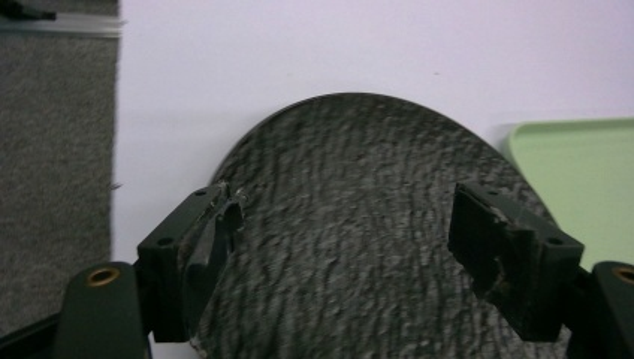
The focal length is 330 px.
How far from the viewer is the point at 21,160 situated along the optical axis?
0.845 m

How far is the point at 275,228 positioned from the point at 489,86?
0.786ft

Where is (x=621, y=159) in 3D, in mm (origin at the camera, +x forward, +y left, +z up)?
(284, -268, 18)

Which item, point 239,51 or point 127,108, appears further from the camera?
point 239,51

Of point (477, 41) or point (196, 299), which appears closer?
point (196, 299)

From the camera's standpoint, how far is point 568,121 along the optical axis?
0.280m

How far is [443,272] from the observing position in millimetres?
187

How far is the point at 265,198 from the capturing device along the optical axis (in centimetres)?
17.6

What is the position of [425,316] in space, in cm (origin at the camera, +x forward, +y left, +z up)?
(17.3, -5.8, -7.3)

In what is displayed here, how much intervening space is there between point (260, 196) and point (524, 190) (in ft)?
0.574

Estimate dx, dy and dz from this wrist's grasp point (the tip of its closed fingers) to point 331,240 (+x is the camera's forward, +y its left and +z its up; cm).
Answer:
(6.7, 0.2, -2.6)

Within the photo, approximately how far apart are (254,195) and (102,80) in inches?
42.84

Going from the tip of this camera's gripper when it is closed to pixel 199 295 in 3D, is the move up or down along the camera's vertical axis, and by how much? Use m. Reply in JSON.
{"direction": "down", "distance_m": 0.020}

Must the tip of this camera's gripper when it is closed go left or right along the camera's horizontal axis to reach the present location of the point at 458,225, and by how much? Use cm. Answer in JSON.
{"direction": "right", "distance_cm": 3.2}

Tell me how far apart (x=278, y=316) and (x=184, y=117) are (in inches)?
5.13

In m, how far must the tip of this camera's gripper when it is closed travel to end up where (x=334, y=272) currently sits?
0.072

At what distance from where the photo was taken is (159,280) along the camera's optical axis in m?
0.067

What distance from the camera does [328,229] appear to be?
183 mm

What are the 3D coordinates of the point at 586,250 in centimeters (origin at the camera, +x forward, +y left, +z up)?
(22.4, -18.8, -4.9)

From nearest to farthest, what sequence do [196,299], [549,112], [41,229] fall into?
[196,299] < [549,112] < [41,229]

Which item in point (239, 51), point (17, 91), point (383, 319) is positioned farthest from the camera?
point (17, 91)

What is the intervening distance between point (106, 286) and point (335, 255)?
12.8cm

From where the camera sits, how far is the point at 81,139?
0.903 metres

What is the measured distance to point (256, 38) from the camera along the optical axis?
245mm

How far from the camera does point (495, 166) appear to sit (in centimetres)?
21.9

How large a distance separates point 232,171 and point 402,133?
11.4cm
